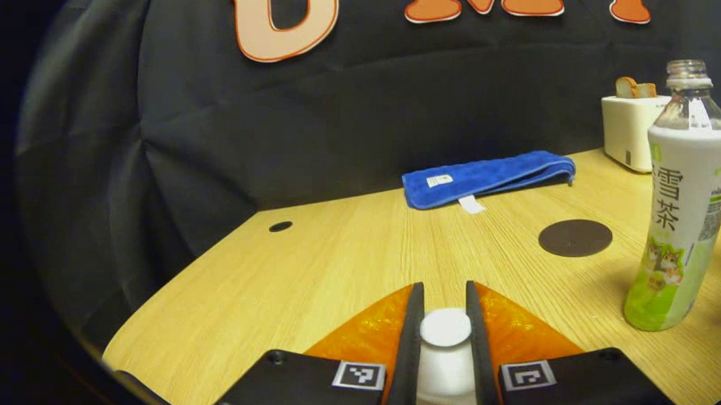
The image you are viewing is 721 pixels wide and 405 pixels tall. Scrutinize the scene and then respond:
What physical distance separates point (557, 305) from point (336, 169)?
560mm

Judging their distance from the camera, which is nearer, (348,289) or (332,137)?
(348,289)

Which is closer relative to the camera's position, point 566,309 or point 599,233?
point 566,309

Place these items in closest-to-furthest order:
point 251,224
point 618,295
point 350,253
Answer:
point 618,295
point 350,253
point 251,224

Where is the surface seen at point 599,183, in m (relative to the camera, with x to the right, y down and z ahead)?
(0.413, -0.026, 0.374)

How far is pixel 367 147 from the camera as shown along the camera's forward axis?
2.068 feet

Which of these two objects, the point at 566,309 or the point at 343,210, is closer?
the point at 566,309

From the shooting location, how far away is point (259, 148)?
2.175ft

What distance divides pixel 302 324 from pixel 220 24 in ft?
2.423

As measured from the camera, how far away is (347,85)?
0.565 meters

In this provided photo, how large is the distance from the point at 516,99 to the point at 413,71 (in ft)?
0.757

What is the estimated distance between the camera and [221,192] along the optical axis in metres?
0.715

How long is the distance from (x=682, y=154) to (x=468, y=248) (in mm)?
296

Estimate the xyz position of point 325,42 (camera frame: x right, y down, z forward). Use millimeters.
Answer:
(-98, -378, 524)

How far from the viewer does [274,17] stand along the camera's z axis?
0.514 m

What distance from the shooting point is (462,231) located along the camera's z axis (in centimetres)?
40.1

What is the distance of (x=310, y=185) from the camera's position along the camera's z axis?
2.296 feet

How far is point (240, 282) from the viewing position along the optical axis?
40.1cm

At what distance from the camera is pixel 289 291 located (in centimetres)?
35.7

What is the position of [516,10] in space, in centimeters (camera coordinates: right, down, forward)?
(28.5, -43.7, 38.1)

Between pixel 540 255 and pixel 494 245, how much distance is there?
0.225 ft

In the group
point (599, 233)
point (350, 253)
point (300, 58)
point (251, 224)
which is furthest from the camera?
point (251, 224)

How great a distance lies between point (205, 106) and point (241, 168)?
7.92 inches
